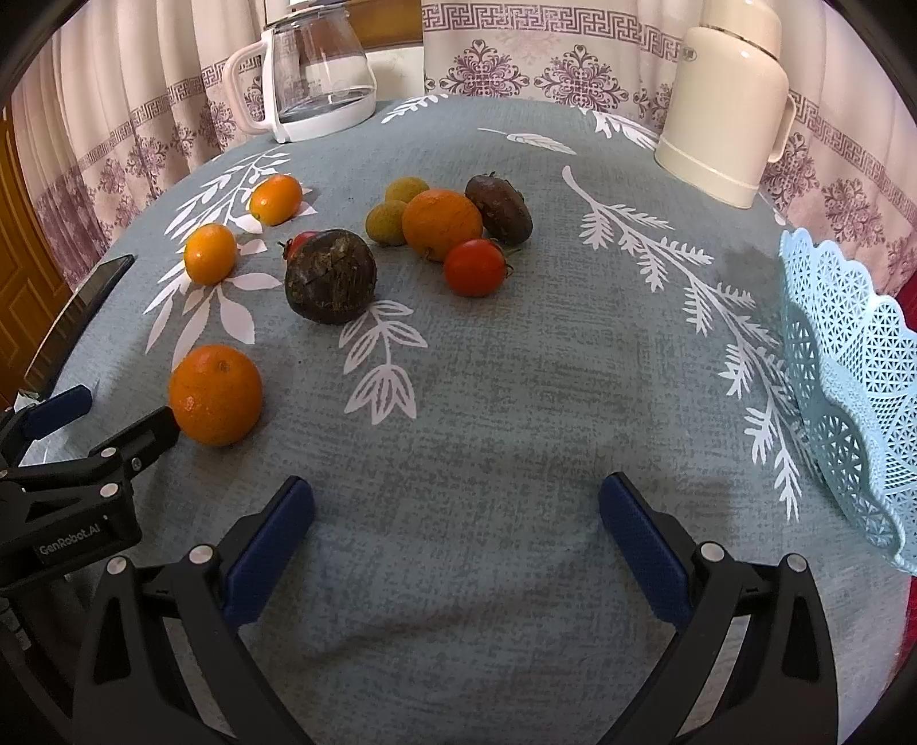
Query: Of the large dark brown wrinkled fruit at pixel <329, 283> and the red tomato at pixel <475, 265>, which is smaller once you account for perspective?
1) the red tomato 2) the large dark brown wrinkled fruit
Result: 1)
Query: Take the round orange at pixel <215, 389> as the reference point: in the frame, is the red tomato at pixel <475, 265> up or down from it?
1) down 2) up
Result: 2)
Query: Which lateral direction should the round orange at pixel <215, 389> be displaced in so that it is horizontally centred in the frame, the camera remaining stationary?
1) right 2) left
Result: 1)
Query: Could you check if the large dark brown wrinkled fruit at pixel <329, 283> is to the left or right of the red tomato at pixel <475, 265> in this image?
1) right 2) left
Result: 2)
